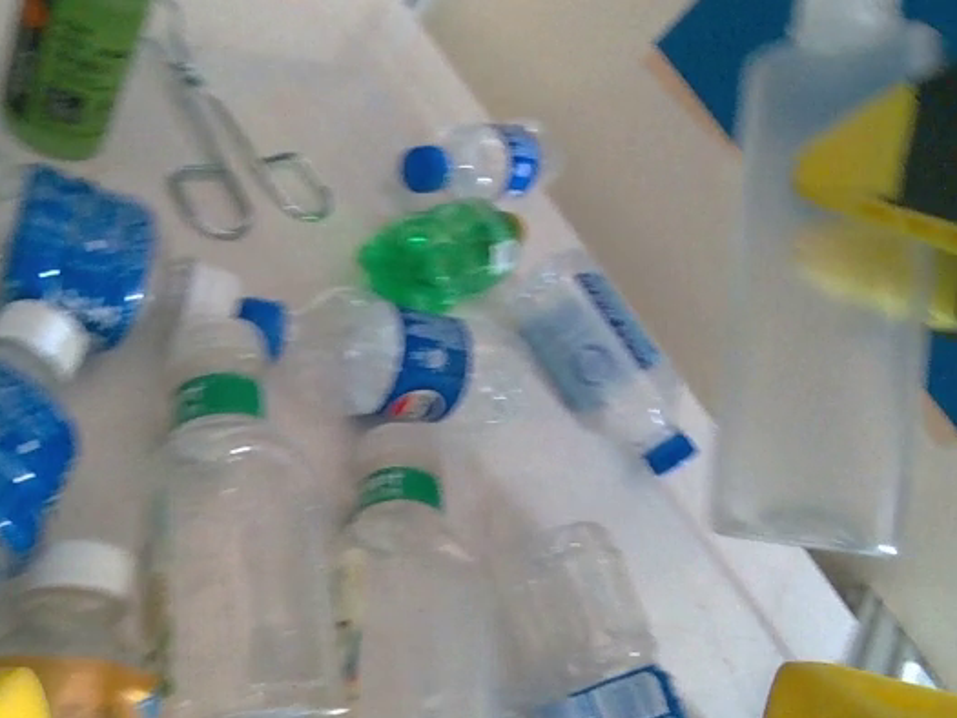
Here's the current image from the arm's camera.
Setting something down next to the green bottle at <434, 259> but not between the green bottle at <434, 259> and the white cap at <37, 327>, which side of the green bottle at <434, 259> should it go, left or right?
(a) left
(b) right
b
If I tell someone to run a cable straight from the camera to one object, which needs less cable, the green bottle at <434, 259> or the white cap at <37, 327>?
(a) the green bottle
(b) the white cap
b
Of the statements the green bottle at <434, 259> is nearer or the white cap at <37, 327> is nearer, regarding closeness to the lens, which one holds?
(a) the white cap is nearer
(b) the green bottle is nearer
a
To list the green bottle at <434, 259> ahead of the white cap at <37, 327> when naming things across the image from one edge to the other, which edge, left or right, do you begin at?
(a) left
(b) right
b
